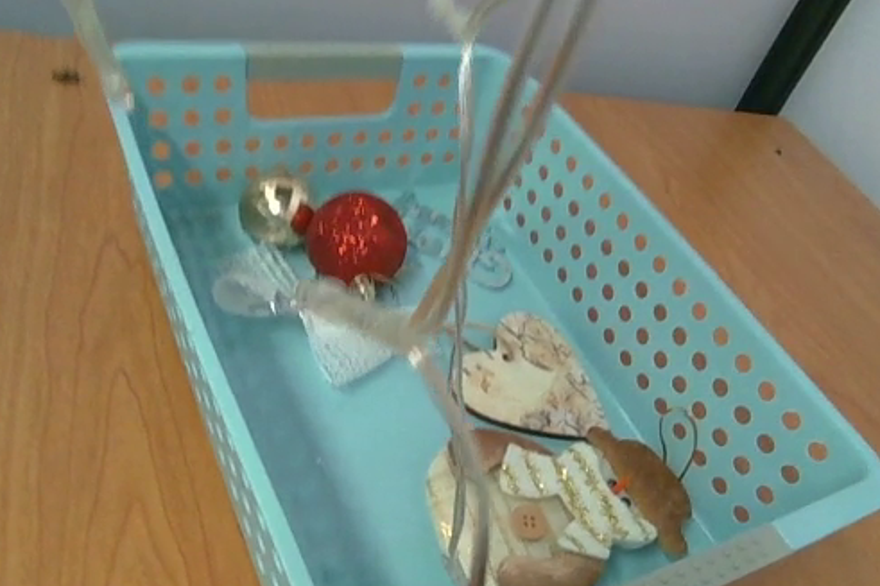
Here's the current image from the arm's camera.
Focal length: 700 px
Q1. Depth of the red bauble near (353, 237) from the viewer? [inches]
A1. 12.8 in

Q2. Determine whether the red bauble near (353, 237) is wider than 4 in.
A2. No

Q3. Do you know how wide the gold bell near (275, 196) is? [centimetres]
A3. 2.9 cm

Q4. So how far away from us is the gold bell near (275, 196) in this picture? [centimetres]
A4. 34.1 cm

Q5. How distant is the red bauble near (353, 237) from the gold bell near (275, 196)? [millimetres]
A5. 49 mm

